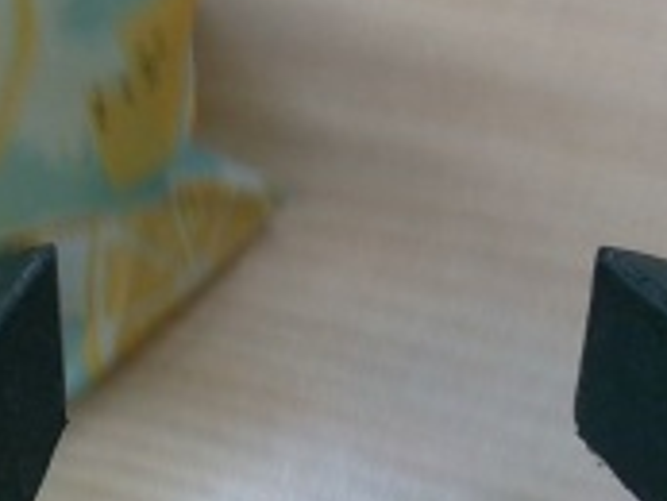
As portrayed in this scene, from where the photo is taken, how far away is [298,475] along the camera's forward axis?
0.512ft

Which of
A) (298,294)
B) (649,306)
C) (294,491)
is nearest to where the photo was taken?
(649,306)

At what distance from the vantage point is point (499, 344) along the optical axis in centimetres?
16.7

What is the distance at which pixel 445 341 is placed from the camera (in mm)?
168

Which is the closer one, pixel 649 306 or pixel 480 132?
pixel 649 306

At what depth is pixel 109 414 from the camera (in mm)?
164

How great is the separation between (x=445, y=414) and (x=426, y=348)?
0.045 feet

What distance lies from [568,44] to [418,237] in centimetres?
6.5

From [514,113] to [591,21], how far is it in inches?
1.36

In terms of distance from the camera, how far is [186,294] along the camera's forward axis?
0.175m

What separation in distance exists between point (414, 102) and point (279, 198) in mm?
40

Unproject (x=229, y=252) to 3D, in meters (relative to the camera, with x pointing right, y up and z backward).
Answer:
(-0.023, 0.000, -0.181)

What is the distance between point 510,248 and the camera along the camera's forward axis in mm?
178

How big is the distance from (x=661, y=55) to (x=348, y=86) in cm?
7.2

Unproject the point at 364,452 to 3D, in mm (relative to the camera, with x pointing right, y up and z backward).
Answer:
(5, -38, -157)

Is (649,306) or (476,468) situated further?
(476,468)

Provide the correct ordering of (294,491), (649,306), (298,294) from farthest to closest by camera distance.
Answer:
1. (298,294)
2. (294,491)
3. (649,306)

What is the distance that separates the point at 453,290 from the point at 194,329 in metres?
0.053

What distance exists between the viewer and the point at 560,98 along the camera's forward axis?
0.648 feet

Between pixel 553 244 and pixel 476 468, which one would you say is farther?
pixel 553 244

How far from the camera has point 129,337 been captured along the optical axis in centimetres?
16.9

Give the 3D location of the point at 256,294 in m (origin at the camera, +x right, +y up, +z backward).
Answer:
(-0.017, -0.009, -0.176)

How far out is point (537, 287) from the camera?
17.3 centimetres
